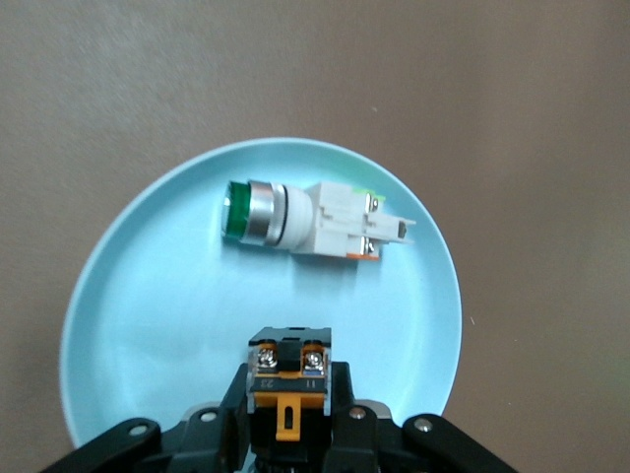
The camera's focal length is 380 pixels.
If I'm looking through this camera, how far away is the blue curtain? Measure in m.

Not in view

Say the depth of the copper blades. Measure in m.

Copper blades not visible

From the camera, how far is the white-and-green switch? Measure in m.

0.160 meters

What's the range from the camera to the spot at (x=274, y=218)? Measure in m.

0.155 meters

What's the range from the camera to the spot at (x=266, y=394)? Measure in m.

0.122 meters

